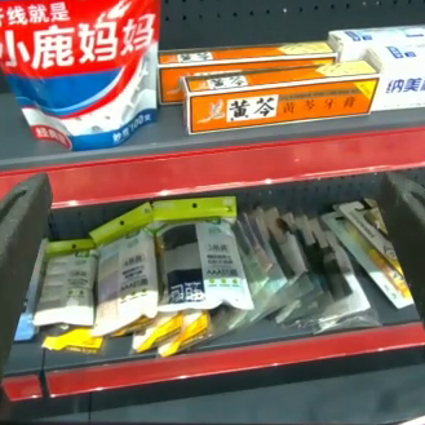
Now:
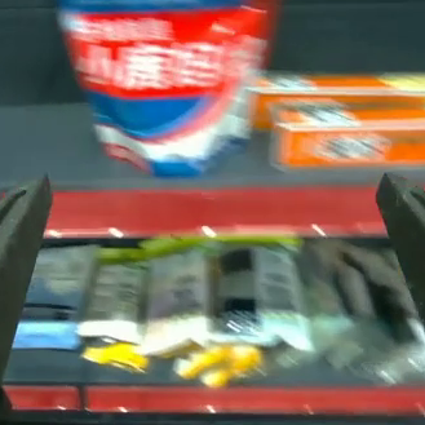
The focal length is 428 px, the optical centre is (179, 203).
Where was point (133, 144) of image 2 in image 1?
[53, 121]
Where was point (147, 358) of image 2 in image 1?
[102, 338]
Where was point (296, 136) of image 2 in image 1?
[199, 101]
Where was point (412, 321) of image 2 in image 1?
[350, 277]
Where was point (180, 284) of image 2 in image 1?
[128, 265]
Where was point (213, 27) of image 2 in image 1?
[111, 6]
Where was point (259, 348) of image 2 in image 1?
[206, 313]
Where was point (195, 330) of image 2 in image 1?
[146, 305]
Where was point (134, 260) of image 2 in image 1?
[84, 249]
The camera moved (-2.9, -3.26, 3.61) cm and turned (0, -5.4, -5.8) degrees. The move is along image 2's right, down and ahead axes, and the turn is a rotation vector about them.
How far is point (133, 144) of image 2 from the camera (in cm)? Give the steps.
In image 1: (53, 121)
Lens distortion: small
Without the rotation = (53, 121) rotated by (0, 5.4, 5.8) degrees = (104, 113)
Disparity in y = 113 − 144 = -31 px
Pixels from centre = 113 − 203 = -90 px
Depth = (focal length × move down − pixels from centre × move ahead) ÷ disparity = (428 × (-3.26) − (-90) × 3.61) ÷ (-31) = (-1395.28 − (-324.9)) ÷ (-31) = -1070.38 ÷ (-31) = 34.5 cm
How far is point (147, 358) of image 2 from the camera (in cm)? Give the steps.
In image 1: (102, 338)
Lens distortion: small
Without the rotation = (102, 338) rotated by (0, 5.4, 5.8) degrees = (130, 330)
Disparity in y = 330 − 358 = -28 px
Pixels from centre = 330 − 203 = 127 px
Depth = (focal length × move down − pixels from centre × move ahead) ÷ disparity = (428 × (-3.26) − 127 × 3.61) ÷ (-28) = (-1395.28 − 458.47) ÷ (-28) = -1853.75 ÷ (-28) = 66.2 cm
